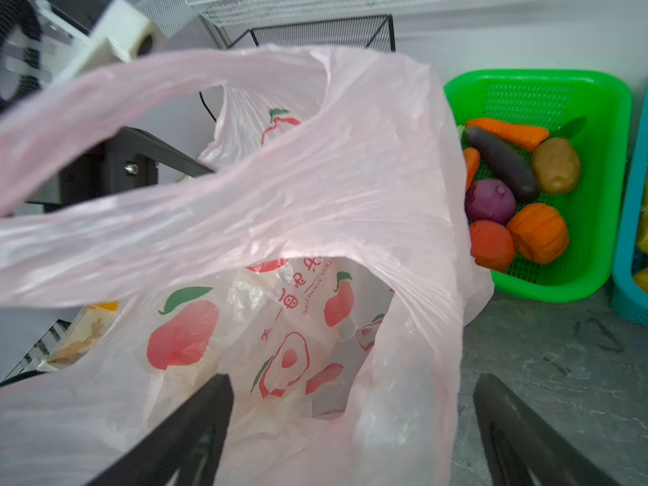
Now determine: the spot at [634, 333] or the spot at [238, 380], which is farther from the camera?
Answer: The spot at [634, 333]
Now determine: the spot at [512, 423] or the spot at [517, 55], which is farther from the camera?
Answer: The spot at [517, 55]
Now determine: the spot at [545, 292] or the spot at [620, 139], which is farther from the camera?
Answer: The spot at [620, 139]
